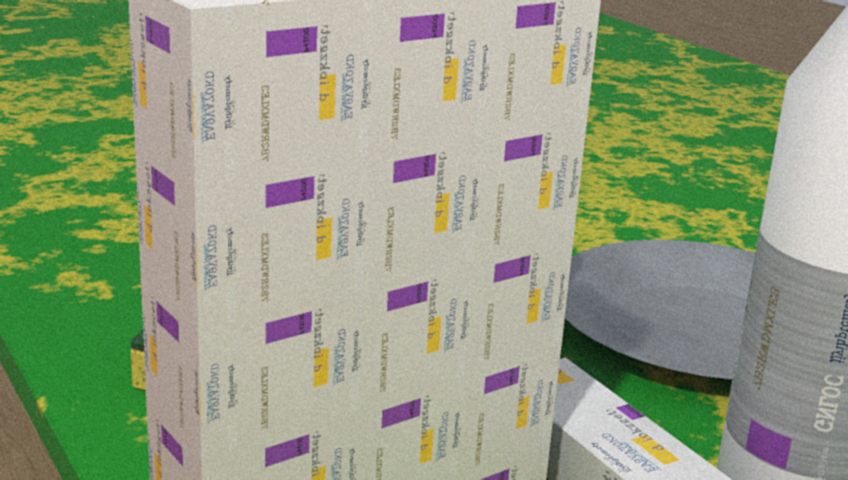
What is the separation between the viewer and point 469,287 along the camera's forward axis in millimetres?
538

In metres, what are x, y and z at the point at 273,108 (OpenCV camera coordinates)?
(-0.057, -0.050, 0.443)

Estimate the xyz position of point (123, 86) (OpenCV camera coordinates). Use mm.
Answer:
(-340, -174, 1322)

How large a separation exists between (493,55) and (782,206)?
176 millimetres

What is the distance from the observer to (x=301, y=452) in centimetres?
51.3

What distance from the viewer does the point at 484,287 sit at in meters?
0.544

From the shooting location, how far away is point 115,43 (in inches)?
58.93

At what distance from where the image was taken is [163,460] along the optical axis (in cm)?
51.9

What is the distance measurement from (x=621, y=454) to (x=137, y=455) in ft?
0.879

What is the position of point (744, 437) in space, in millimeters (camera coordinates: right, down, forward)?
(170, 105, 621)

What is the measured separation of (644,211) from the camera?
1050 mm

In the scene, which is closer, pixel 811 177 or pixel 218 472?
pixel 218 472

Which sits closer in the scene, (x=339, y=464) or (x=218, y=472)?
(x=218, y=472)

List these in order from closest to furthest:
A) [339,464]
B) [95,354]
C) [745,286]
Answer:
1. [339,464]
2. [95,354]
3. [745,286]

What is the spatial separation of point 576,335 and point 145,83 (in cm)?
44.3

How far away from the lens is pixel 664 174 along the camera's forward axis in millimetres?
1145

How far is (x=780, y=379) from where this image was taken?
59.3 centimetres

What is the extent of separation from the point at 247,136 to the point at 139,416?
308 mm

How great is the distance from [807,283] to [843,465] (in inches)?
4.01

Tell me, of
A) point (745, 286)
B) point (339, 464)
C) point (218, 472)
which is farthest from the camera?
point (745, 286)

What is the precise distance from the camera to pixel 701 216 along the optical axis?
104.6cm

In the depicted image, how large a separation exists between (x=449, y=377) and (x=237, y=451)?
111 mm

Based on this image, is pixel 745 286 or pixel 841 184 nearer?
pixel 841 184
